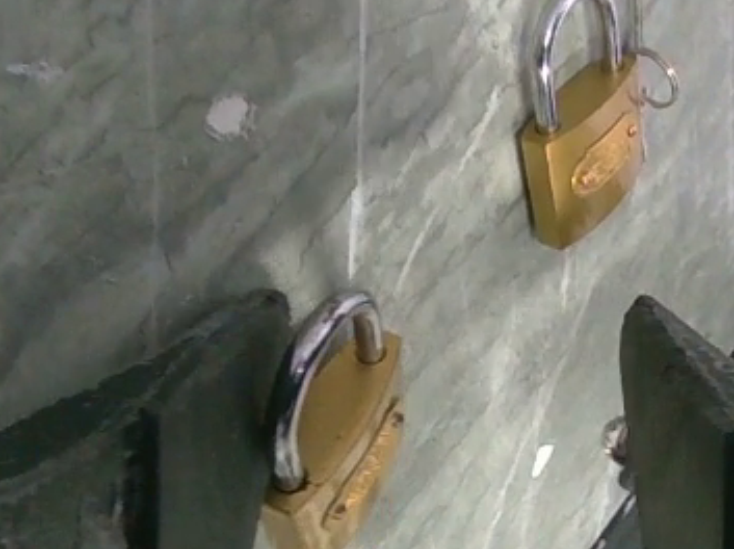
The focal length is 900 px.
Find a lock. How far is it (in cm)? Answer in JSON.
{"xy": [583, 144], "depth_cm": 19.8}
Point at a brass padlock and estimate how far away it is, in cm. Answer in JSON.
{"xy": [337, 402], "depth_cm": 15.9}
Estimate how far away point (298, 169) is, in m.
0.148
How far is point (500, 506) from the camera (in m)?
0.245
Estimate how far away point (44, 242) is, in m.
0.116
